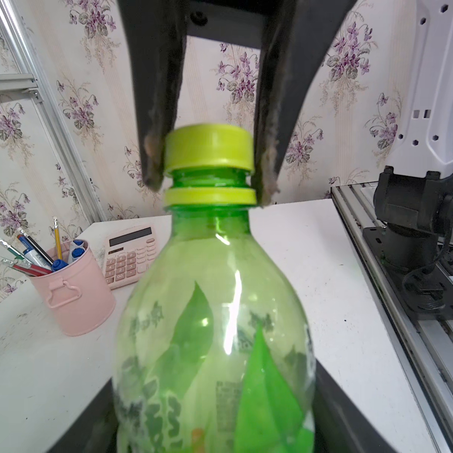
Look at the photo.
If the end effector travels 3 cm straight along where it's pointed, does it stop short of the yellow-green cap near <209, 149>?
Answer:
no
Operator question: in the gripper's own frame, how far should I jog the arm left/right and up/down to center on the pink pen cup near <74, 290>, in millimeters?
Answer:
left 217, down 165
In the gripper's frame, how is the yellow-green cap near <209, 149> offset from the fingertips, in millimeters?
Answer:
left 4, up 73, forward 11
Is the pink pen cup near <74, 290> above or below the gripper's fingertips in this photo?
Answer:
above
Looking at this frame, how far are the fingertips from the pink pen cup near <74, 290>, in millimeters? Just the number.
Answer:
358
